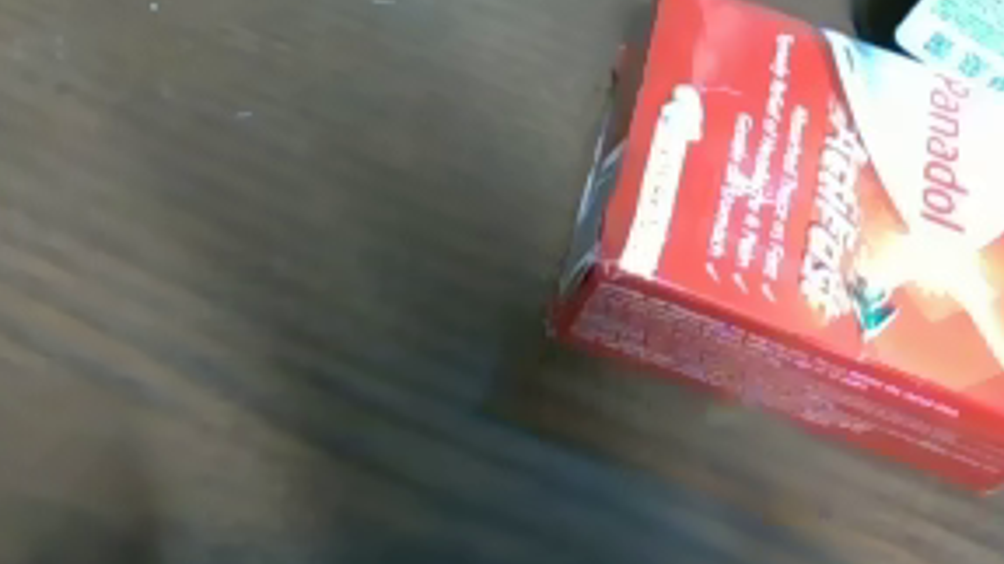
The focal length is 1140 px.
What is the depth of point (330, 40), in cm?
23.9
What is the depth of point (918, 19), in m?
0.247
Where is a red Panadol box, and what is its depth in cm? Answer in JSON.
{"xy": [813, 267], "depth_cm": 19.4}
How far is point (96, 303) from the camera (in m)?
0.201
